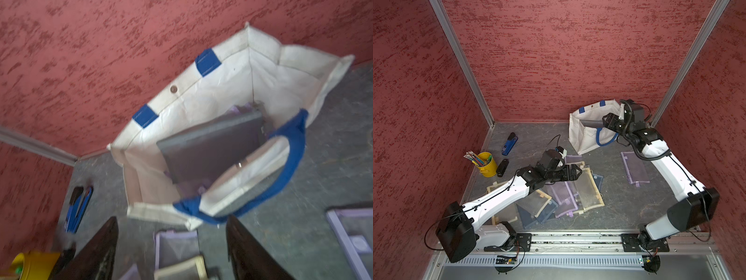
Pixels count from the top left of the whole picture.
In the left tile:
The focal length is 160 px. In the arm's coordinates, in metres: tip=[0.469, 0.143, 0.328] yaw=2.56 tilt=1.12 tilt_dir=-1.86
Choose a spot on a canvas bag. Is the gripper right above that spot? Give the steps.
Canvas bag: at (262, 62)
Where the gripper would land: (248, 240)
Offset right in the picture ≈ 0.106 m
Offset up in the picture ≈ 0.224 m
Picture right, in the arm's axes = (cos(yaw), sin(yaw)) = (cos(2.56), sin(2.56)) = (-0.836, 0.549)
Picture up, in the arm's axes = (-sin(yaw), cos(yaw)) = (-0.549, -0.836)
Move = offset right × picture right + offset up × picture up = 0.106 × (-0.836, 0.549) + 0.224 × (-0.549, -0.836) = (-0.212, -0.129) m
Goal = tip + move = (0.469, 0.143) + (-0.212, -0.129) = (0.257, 0.014) m
Length of the move = √((-0.212)² + (-0.129)²) = 0.248 m
Lined up (within 0.02 m)? 0.248 ≥ 0.02, so no
